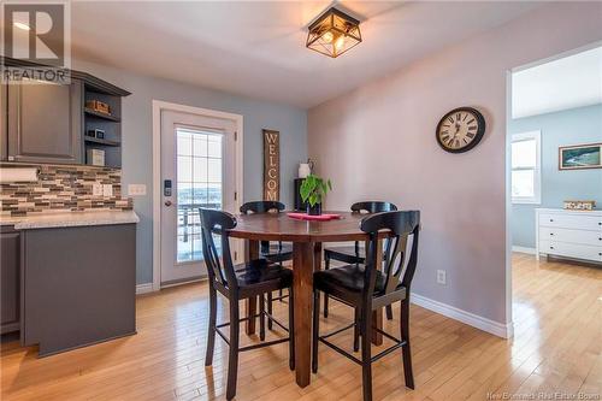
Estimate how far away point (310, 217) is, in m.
1.929
